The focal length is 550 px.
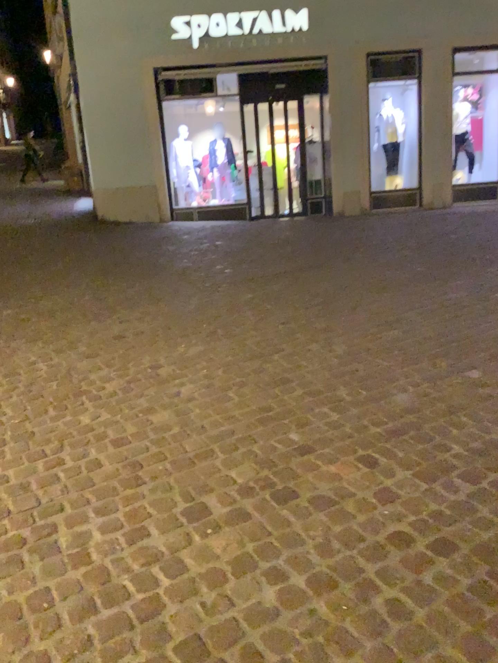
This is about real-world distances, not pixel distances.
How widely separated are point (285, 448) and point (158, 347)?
1.49 meters

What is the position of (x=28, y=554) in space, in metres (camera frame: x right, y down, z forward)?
(-0.74, 0.78, 1.87)

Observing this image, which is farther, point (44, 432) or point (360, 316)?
point (360, 316)

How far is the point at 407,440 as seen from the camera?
250 centimetres

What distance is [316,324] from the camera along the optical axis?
4.05m

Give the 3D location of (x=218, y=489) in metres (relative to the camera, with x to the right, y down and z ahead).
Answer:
(-0.12, 0.66, 2.18)

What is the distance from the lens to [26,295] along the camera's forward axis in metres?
4.98

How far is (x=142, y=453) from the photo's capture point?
244 centimetres

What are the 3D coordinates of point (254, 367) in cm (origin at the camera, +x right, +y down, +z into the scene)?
(4, 26, 330)

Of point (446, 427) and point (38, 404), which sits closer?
point (446, 427)

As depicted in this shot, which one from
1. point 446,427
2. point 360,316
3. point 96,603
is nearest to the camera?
point 96,603

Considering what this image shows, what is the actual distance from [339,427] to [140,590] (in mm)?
1252

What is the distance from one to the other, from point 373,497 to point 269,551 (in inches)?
19.4

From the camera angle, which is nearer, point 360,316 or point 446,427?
point 446,427

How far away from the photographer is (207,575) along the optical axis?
175 centimetres

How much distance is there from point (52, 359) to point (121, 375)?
603 millimetres

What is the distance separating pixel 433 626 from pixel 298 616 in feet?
1.24

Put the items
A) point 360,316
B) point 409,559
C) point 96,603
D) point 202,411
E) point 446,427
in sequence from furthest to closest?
point 360,316, point 202,411, point 446,427, point 409,559, point 96,603

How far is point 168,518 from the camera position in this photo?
6.63ft

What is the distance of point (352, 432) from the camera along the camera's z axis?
2.58m

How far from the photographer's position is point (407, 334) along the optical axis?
3787mm

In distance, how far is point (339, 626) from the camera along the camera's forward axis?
5.07 ft

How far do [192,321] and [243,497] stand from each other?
2208 mm
